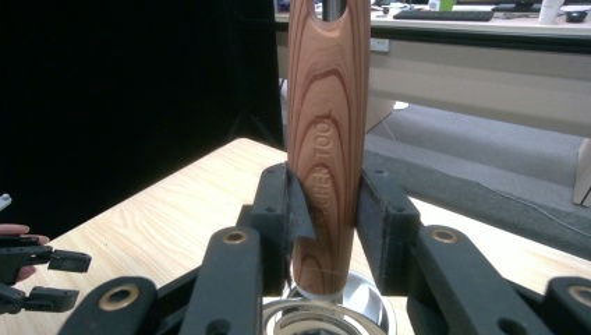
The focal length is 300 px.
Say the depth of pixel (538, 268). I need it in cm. 40.7 cm
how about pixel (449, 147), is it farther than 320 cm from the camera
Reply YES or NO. NO
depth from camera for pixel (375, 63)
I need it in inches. 60.4 in
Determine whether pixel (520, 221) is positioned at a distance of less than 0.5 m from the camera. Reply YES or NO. NO
